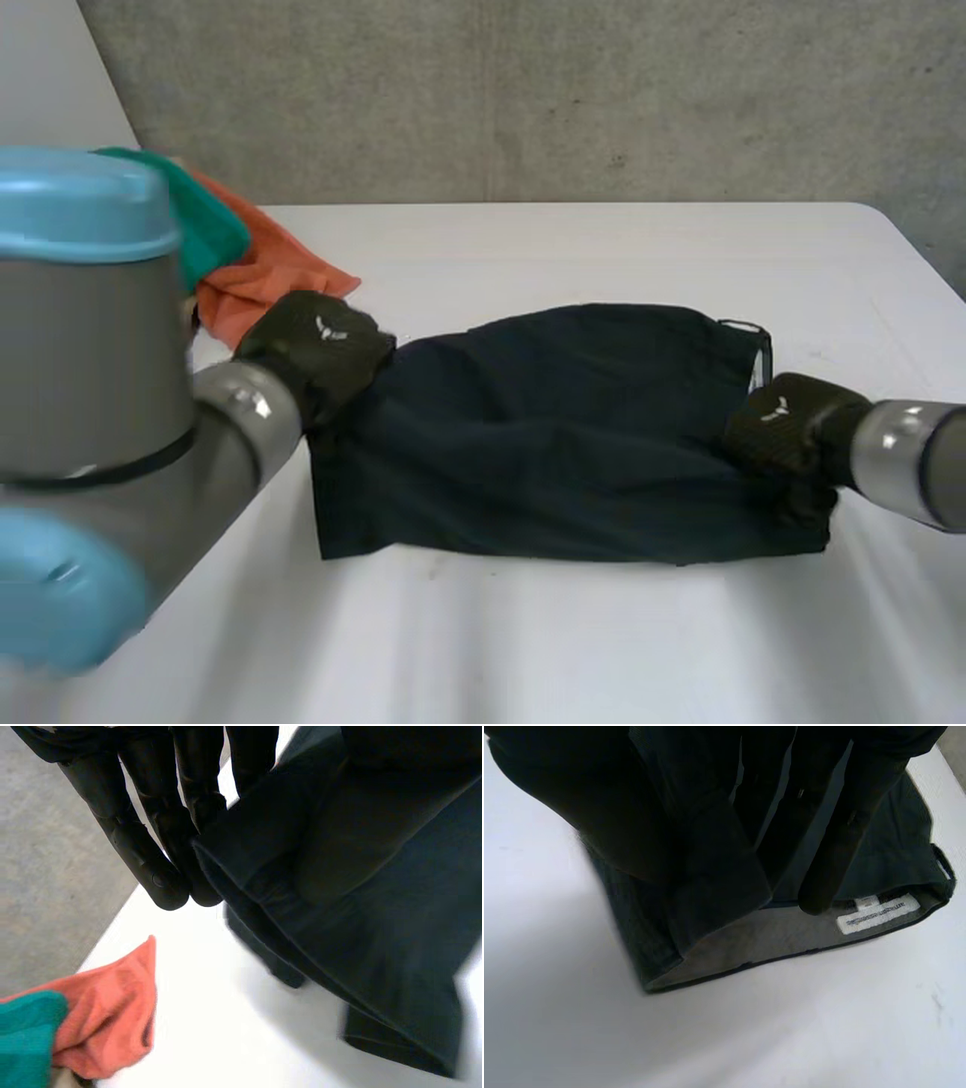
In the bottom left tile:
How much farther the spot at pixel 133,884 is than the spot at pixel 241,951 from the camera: 0.421 m.
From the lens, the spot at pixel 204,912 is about 0.477 m away.
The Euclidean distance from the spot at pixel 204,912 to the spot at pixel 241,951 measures 0.124 m.
